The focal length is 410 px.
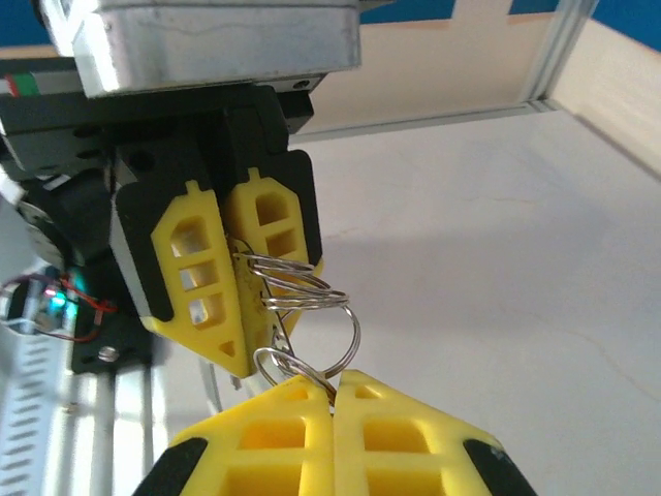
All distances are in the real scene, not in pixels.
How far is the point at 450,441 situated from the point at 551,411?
14.26 inches

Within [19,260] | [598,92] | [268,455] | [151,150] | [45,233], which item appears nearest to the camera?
[268,455]

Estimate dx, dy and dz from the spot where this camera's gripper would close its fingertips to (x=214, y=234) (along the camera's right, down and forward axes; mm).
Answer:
(-34, -38, 21)

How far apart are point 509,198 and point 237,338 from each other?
1.704ft

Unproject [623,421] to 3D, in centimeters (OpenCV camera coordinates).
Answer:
(26.0, 15.3, 35.4)

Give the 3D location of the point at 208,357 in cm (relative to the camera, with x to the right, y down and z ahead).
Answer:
(-3.6, 3.3, 12.2)

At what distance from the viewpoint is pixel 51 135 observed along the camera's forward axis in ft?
0.309

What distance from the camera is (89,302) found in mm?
386

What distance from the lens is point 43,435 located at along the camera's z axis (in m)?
0.323

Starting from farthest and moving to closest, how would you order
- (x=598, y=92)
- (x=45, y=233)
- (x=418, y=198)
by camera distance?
(x=598, y=92), (x=418, y=198), (x=45, y=233)

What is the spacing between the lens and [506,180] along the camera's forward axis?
0.582m

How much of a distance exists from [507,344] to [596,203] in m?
0.296

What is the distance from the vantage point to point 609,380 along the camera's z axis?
0.380 m

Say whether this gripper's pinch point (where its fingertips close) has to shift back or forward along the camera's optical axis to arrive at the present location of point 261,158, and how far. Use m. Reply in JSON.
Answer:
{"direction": "forward", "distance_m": 0.027}

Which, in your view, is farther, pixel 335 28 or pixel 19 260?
pixel 19 260

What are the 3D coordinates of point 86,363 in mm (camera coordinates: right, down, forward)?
(-218, 103, 361)

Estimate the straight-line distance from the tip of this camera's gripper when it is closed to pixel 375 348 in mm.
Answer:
306

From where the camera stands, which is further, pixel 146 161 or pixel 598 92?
pixel 598 92

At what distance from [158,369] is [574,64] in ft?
2.757

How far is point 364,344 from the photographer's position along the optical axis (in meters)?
0.393

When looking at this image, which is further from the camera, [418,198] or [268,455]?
[418,198]

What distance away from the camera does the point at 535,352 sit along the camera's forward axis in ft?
1.297

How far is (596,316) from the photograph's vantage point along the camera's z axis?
42.9cm

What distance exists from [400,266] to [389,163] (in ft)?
0.643

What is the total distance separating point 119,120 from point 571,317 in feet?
1.516

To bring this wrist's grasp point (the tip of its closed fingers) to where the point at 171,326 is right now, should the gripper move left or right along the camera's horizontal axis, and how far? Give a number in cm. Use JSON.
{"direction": "left", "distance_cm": 4.5}

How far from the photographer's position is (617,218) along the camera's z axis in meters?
0.538
